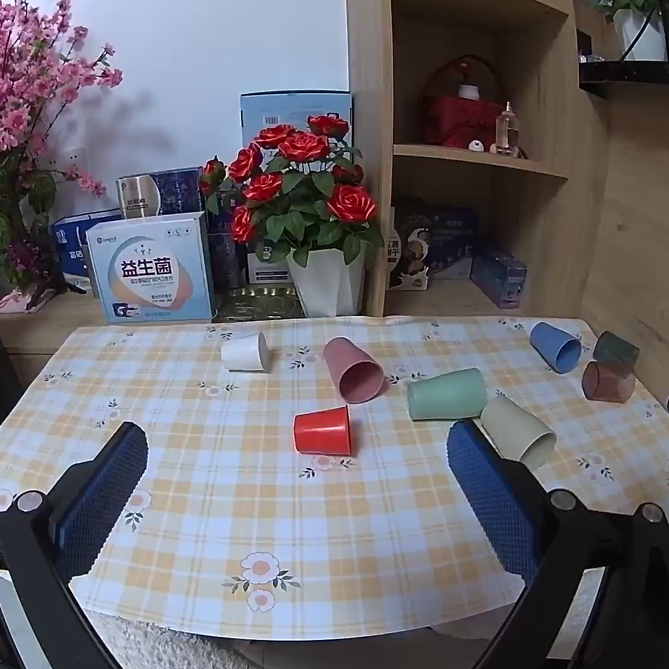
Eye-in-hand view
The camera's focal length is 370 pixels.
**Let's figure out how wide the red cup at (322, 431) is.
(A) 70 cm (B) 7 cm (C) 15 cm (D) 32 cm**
(B) 7 cm

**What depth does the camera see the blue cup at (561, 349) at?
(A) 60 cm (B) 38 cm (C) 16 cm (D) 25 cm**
(A) 60 cm

